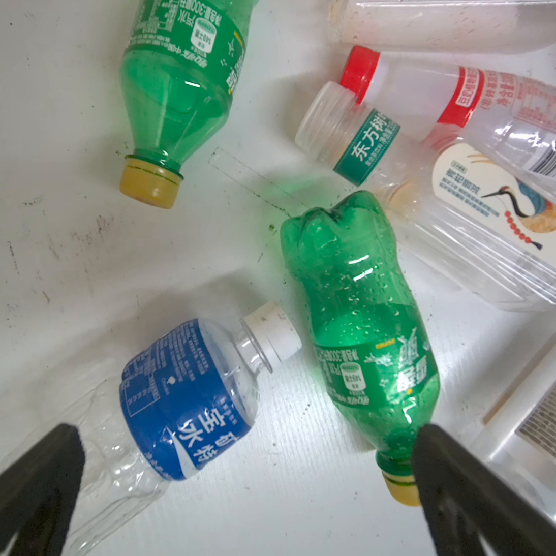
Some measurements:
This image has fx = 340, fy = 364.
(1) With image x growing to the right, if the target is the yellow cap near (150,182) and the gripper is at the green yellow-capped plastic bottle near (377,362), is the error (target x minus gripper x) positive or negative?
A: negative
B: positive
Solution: A
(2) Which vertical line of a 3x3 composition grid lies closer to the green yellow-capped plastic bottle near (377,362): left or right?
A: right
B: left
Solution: A
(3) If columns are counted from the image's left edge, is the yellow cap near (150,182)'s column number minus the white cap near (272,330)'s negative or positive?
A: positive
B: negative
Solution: B
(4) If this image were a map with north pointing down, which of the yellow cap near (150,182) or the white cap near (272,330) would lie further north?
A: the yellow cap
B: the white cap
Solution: B
